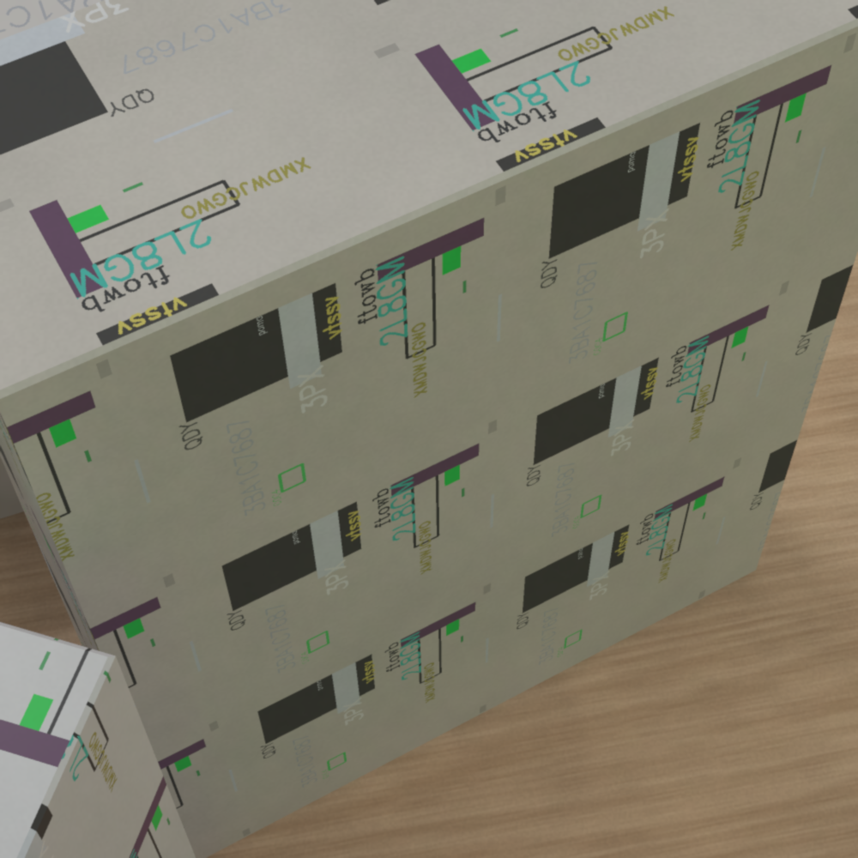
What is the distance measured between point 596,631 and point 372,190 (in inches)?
7.52

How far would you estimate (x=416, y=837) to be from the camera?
400mm

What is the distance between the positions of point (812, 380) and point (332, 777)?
144 millimetres

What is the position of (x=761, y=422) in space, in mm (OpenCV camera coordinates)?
(71, -1, 365)

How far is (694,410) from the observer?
0.344m

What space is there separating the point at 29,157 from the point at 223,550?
0.251 feet

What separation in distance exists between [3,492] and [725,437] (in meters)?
0.189

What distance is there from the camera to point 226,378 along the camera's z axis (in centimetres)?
25.3

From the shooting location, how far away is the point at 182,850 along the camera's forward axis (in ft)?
1.076

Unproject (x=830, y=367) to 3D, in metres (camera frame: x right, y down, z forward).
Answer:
(0.111, -0.017, 0.470)

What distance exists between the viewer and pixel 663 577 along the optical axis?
40.7 cm

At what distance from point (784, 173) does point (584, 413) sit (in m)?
0.060

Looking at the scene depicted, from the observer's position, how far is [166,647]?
1.011ft

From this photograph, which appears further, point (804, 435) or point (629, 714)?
point (804, 435)

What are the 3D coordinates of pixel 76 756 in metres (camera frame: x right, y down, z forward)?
(-0.053, 0.049, 0.254)

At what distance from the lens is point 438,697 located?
0.394 metres

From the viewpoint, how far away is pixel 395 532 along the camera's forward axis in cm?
31.9

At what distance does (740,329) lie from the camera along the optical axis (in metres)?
0.326

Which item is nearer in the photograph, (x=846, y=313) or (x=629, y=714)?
(x=629, y=714)

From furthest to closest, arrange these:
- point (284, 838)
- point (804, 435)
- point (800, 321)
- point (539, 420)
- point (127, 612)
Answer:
point (804, 435), point (284, 838), point (800, 321), point (539, 420), point (127, 612)

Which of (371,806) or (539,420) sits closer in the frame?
(539,420)

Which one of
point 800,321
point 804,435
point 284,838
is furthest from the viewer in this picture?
point 804,435

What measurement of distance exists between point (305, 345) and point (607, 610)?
0.170 metres
